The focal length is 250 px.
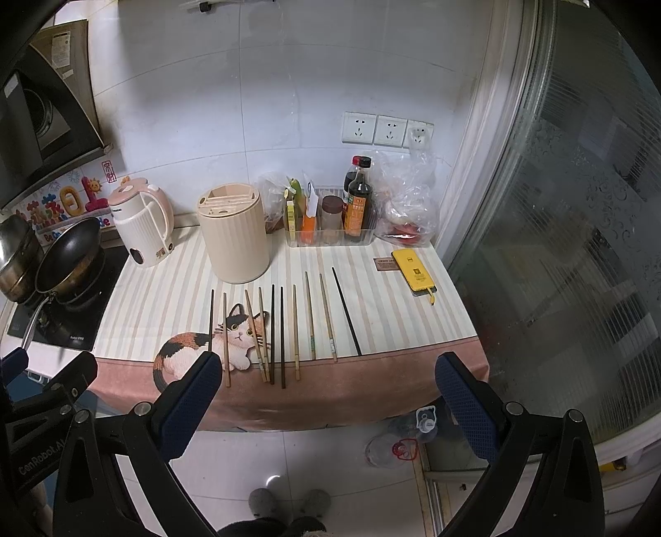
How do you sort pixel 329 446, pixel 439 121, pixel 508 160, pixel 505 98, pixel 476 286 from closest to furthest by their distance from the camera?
pixel 505 98 → pixel 508 160 → pixel 439 121 → pixel 476 286 → pixel 329 446

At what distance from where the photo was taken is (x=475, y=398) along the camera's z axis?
7.4cm

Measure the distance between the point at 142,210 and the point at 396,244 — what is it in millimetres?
714

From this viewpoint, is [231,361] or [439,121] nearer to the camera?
[231,361]

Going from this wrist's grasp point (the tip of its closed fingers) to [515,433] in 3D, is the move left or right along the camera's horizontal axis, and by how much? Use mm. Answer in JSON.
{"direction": "right", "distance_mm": 56}

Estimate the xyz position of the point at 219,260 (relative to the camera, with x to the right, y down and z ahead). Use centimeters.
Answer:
(-25.2, -4.7, 53.3)

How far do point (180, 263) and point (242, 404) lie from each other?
0.43m

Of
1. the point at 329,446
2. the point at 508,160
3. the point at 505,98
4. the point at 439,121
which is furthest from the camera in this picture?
the point at 329,446

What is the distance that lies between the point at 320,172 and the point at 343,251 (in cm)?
23.7

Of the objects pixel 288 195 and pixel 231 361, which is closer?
pixel 231 361

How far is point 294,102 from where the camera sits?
504 mm

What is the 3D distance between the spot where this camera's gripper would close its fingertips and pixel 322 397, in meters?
0.36

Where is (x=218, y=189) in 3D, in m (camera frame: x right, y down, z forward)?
(-0.256, -0.209, 0.510)

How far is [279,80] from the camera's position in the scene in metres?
0.45

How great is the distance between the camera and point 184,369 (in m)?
0.44

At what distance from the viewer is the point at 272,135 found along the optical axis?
1.853ft

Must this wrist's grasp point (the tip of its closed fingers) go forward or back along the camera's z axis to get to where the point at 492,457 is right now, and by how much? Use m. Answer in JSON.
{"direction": "back", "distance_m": 0.074}

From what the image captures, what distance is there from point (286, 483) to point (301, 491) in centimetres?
7.5

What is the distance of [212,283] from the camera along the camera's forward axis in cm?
58.3

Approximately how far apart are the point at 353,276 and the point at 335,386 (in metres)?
0.28

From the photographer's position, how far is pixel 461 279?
2.641 ft

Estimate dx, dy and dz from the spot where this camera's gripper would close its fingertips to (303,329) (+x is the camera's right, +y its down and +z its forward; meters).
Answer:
(-0.060, 0.065, 0.402)

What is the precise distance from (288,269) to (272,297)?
3.61 inches

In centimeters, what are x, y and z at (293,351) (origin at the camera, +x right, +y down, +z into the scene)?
(-7.5, 14.1, 49.7)

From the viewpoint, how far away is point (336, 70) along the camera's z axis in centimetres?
44.7

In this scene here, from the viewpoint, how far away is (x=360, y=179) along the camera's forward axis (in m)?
0.61

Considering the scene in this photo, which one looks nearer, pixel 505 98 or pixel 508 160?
pixel 505 98
